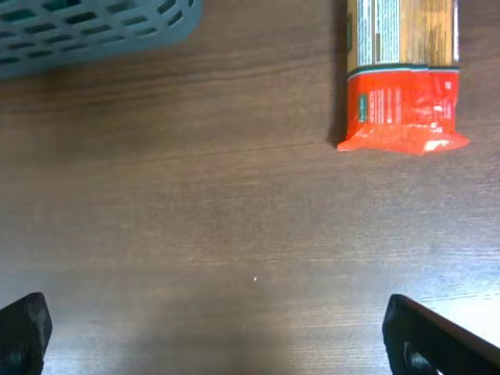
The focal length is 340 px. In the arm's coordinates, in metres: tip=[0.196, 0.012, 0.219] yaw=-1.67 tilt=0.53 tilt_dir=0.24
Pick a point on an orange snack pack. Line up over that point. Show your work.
Orange snack pack: at (402, 30)
Where the gripper would land: (265, 239)
Error right in the image ≈ 0.116 m
Error up in the image ≈ 0.175 m
Image right, in the arm's axes = (cos(yaw), sin(yaw)) = (cos(-1.67), sin(-1.67)) = (-0.099, -0.995)
Image up, in the arm's axes = (-sin(yaw), cos(yaw)) = (0.995, -0.099)
Move = error right × image right + error up × image up = 0.116 × (-0.099, -0.995) + 0.175 × (0.995, -0.099) = (0.163, -0.133) m
Target = tip + move = (0.196, 0.012) + (0.163, -0.133) = (0.359, -0.121) m
Length of the move = √(0.163² + (-0.133)²) = 0.210 m
Lined up before moving (within 0.02 m)? 0.210 ≥ 0.02, so no
